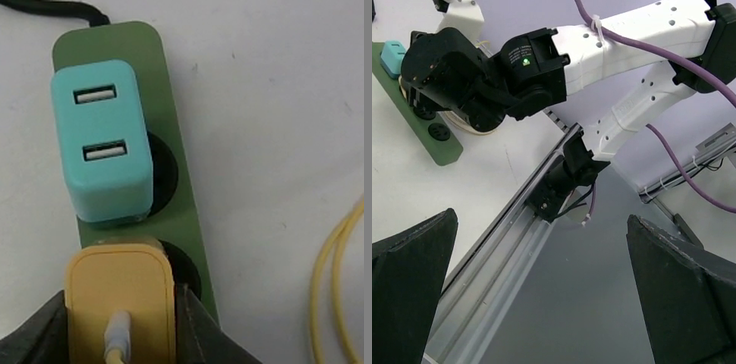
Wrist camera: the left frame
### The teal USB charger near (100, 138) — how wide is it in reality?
2.5 centimeters

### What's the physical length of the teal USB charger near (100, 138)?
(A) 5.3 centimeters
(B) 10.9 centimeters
A

